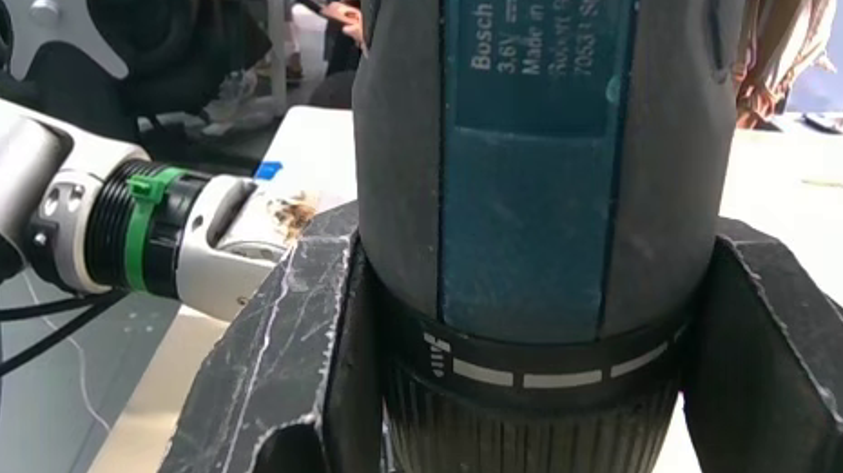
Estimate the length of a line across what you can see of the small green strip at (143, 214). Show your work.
Real size ≈ 4.1 cm
Edges: (125, 271), (157, 173)
Size in pixels = sqrt((157 - 125)^2 + (271 - 173)^2) = 103 px
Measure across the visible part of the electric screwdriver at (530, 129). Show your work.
Real size ≈ 3.6 cm
Edges: (356, 129), (733, 129)
Size in pixels = 733 - 356 = 377 px
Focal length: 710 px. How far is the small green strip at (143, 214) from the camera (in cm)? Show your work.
Distance = focal length * real size / size in pixels = 710 * 4.1 / 103 = 28.3 cm
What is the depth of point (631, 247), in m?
0.065
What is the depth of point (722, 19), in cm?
6.2
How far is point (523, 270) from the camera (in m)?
0.065
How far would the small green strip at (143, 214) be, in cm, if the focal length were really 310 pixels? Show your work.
Distance = focal length * real size / size in pixels = 310 * 4.1 / 103 = 12.3 cm
